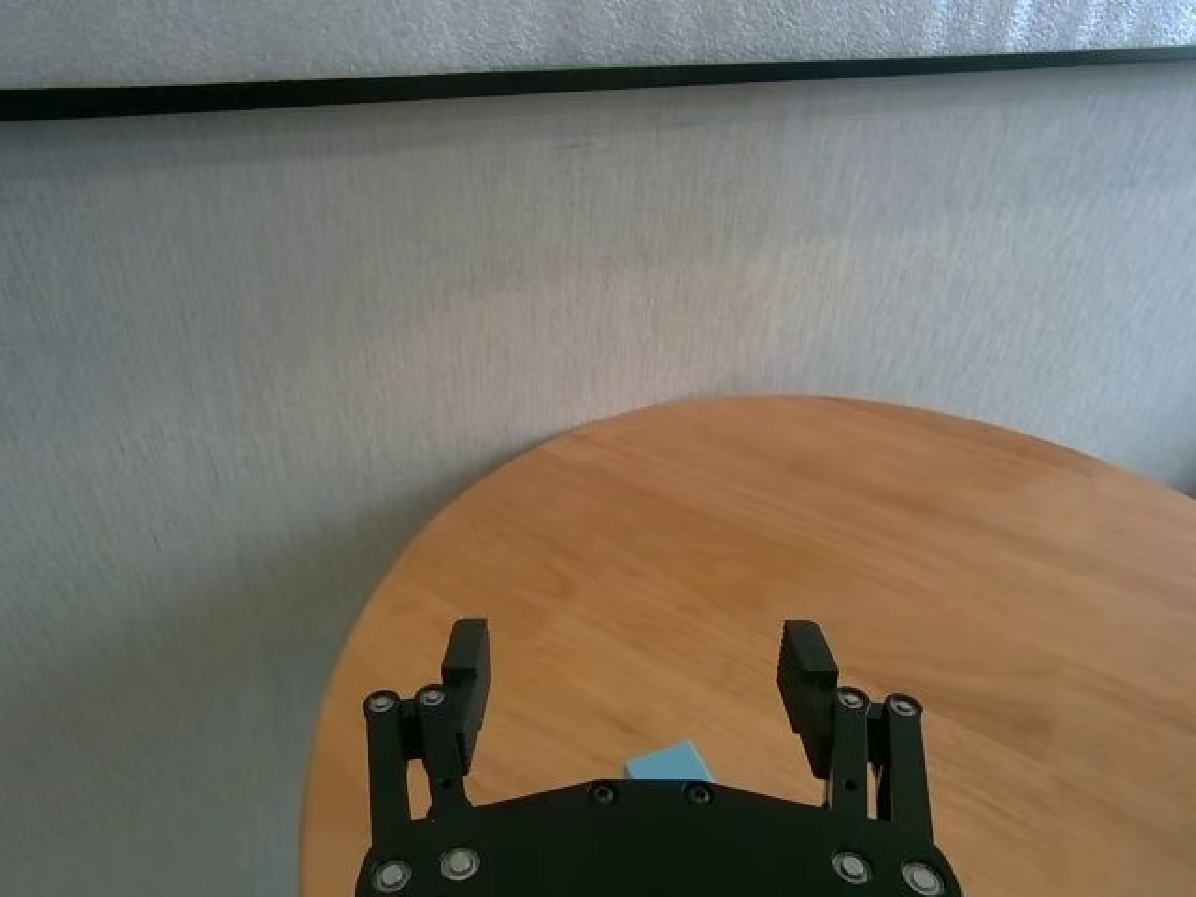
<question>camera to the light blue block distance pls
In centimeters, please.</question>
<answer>29.8 cm, roughly.</answer>
